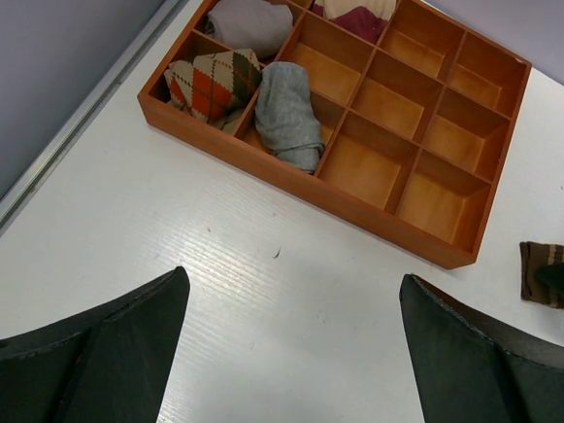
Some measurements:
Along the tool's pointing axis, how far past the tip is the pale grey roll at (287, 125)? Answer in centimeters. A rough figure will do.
22

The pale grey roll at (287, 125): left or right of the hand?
left

